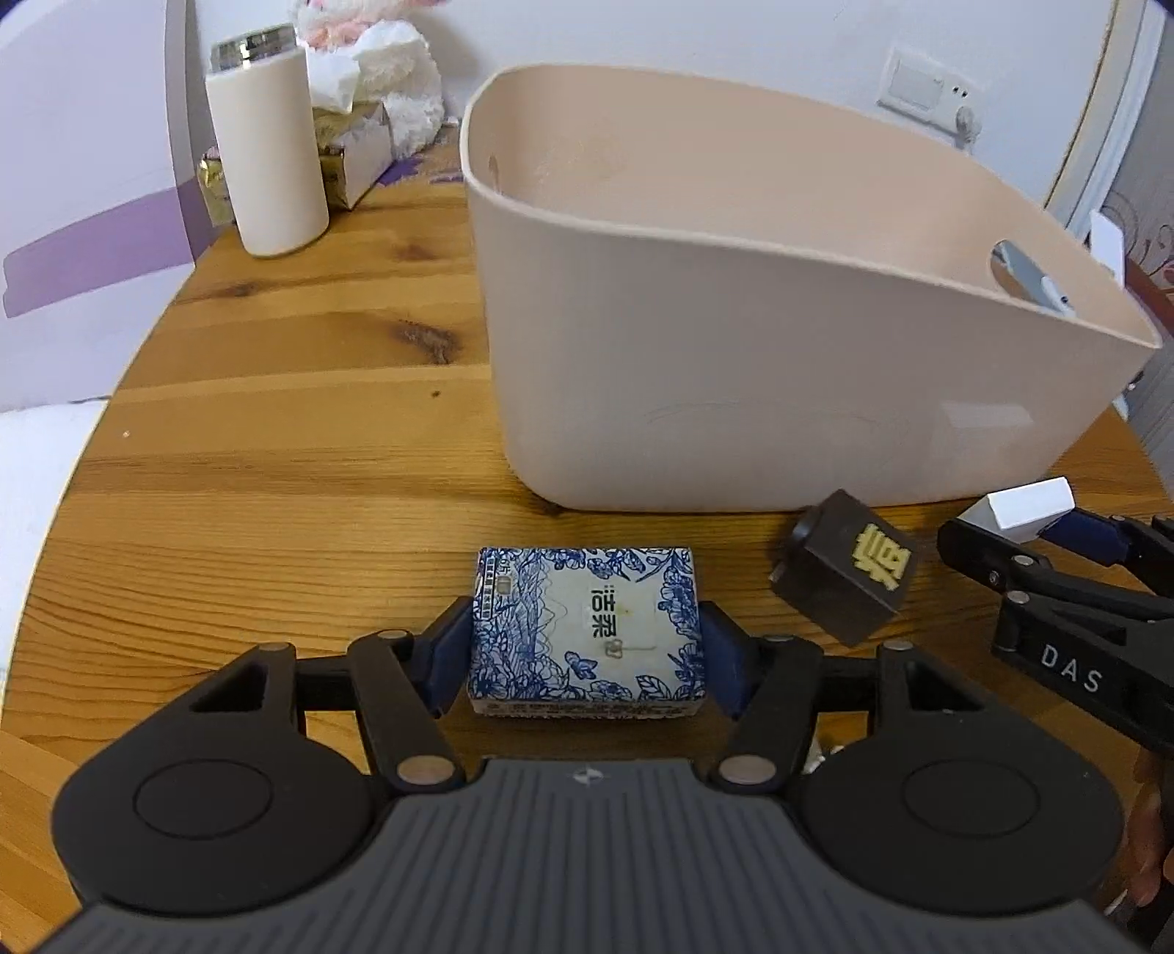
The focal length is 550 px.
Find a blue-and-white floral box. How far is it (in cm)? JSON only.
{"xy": [587, 631], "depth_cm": 13.2}
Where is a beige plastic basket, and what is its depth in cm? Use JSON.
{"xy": [734, 352], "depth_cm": 12.3}
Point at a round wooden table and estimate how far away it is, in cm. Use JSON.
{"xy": [257, 440], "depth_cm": 20.4}
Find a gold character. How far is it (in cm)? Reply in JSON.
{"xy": [882, 557], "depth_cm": 16.1}
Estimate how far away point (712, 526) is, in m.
0.198
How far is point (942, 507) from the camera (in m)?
0.213
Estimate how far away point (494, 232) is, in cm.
10.9
